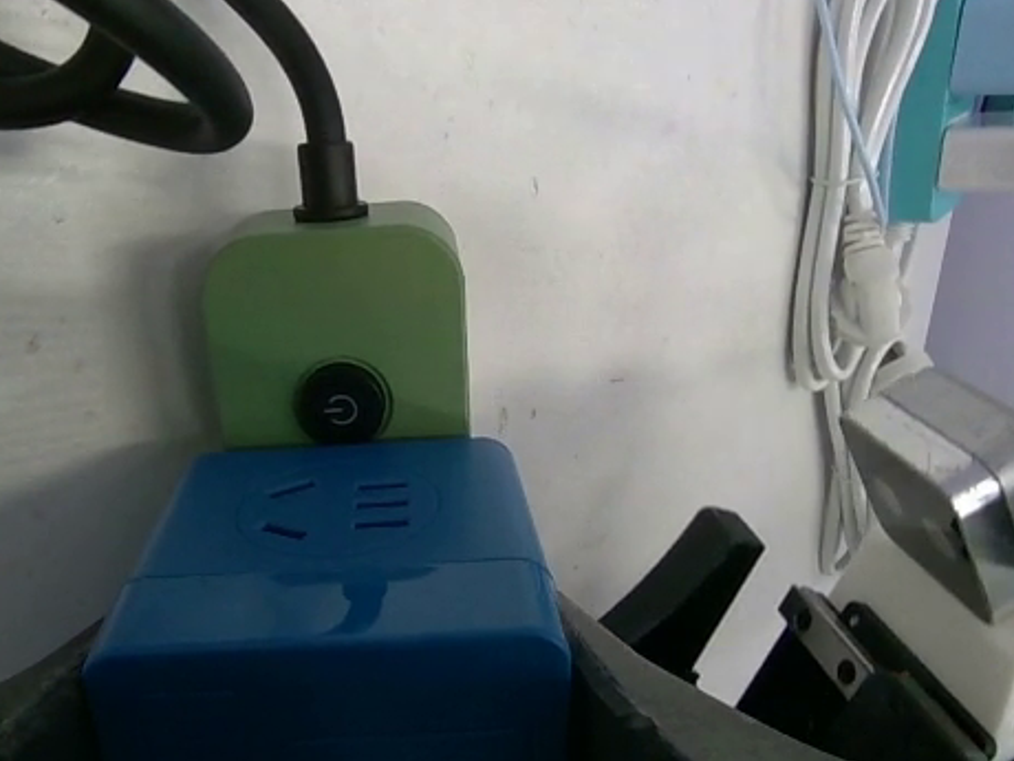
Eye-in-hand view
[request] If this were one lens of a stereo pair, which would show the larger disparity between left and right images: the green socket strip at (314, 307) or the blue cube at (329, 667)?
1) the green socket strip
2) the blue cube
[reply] 2
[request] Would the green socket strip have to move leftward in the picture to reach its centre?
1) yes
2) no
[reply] 2
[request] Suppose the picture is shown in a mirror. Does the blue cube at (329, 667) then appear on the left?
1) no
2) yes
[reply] 1
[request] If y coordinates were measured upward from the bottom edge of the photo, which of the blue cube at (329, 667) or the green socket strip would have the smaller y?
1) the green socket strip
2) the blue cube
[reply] 2
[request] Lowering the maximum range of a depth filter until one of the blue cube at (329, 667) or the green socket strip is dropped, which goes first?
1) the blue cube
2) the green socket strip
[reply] 2
